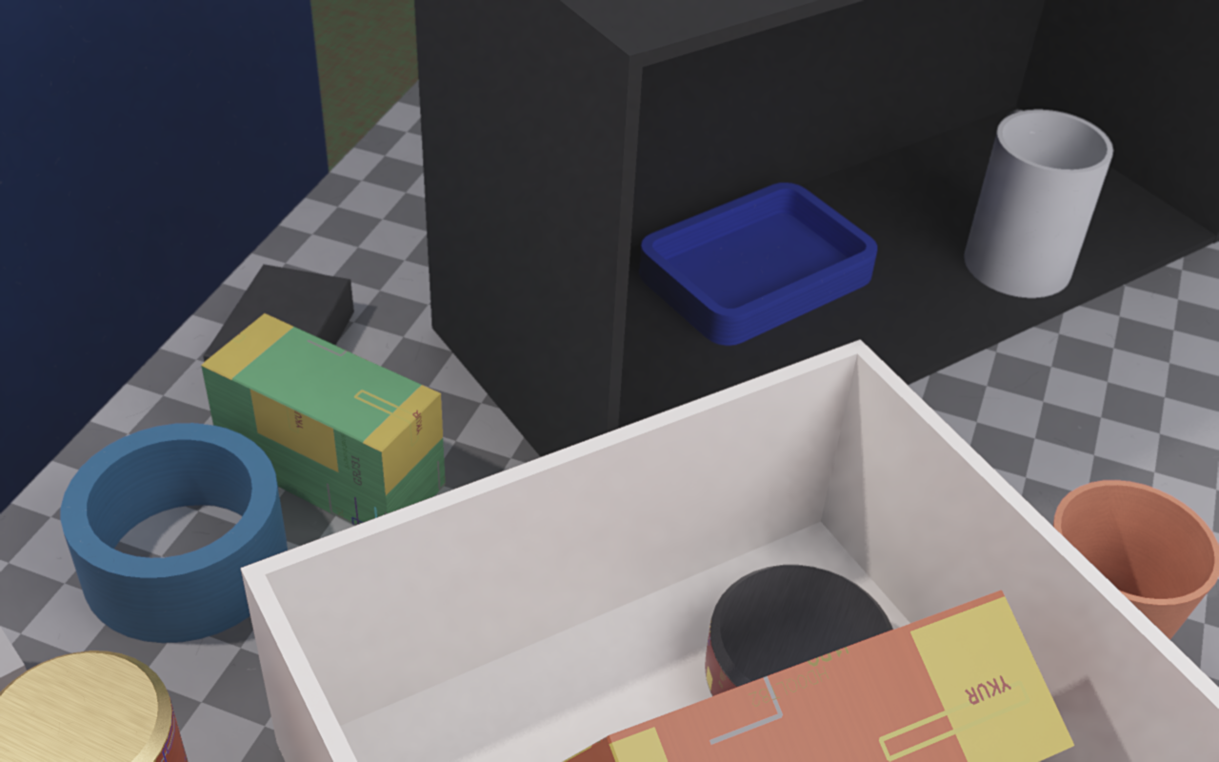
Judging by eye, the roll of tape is 712 mm from the camera.
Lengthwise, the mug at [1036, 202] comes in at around 114 mm.
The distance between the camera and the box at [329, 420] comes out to 683 mm.
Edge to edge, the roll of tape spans 94 mm.
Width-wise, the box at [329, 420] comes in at 81 mm.
